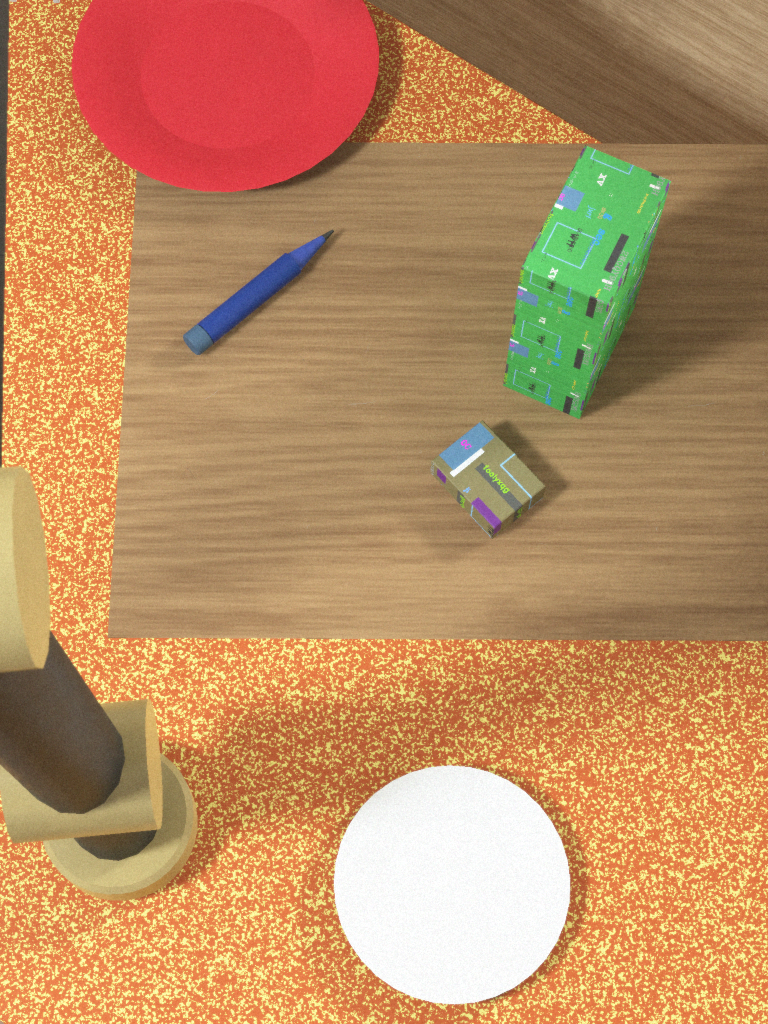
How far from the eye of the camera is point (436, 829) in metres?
1.14

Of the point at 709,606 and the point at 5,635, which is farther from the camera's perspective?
the point at 709,606

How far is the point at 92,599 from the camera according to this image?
3.940ft

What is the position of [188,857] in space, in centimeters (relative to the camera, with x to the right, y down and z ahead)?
(-12.6, 22.2, 113.4)

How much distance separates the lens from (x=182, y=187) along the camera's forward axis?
1.29 meters

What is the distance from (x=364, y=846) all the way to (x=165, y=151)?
537mm

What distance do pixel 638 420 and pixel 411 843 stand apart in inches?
13.41

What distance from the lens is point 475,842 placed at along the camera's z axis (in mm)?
1139

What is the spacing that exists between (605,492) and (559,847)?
253 mm

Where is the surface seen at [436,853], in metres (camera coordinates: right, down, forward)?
(0.034, 0.220, 1.136)

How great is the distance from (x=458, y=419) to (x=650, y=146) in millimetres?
269

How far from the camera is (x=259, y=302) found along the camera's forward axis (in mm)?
1267

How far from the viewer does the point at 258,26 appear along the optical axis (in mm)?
1361

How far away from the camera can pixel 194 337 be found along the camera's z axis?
4.102ft

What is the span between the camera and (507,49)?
1814 mm

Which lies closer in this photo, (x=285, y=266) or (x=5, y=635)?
(x=5, y=635)

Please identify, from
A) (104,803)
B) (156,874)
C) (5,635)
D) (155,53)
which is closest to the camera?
(5,635)

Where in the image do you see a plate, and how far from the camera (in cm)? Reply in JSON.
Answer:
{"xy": [224, 85], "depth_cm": 134.2}
